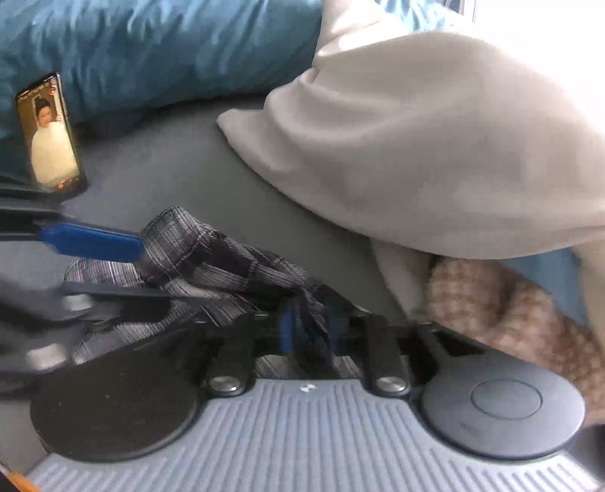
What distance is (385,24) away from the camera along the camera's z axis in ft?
0.79

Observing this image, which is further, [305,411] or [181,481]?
[305,411]

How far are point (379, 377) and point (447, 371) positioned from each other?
0.060ft

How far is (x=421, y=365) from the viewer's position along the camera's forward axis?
7.4 centimetres

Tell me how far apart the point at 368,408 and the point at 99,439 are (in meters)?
0.06

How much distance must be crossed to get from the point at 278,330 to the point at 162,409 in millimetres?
57

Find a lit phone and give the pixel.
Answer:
[51,140]

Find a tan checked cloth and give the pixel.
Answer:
[492,303]

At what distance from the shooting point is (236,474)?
0.04 meters

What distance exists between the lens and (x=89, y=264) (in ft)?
0.55

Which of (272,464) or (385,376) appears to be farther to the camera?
(385,376)

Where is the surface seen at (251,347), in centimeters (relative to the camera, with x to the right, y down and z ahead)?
(-1.7, 2.7, 8.0)

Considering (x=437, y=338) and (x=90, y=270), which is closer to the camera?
(x=437, y=338)

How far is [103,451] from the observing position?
0.03 m

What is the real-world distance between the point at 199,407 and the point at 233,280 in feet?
0.40

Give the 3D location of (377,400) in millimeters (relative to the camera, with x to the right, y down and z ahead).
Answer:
(15, 32, 56)

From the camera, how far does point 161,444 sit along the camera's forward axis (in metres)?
0.04

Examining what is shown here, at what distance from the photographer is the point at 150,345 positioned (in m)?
0.07

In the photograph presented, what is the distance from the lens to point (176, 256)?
169mm
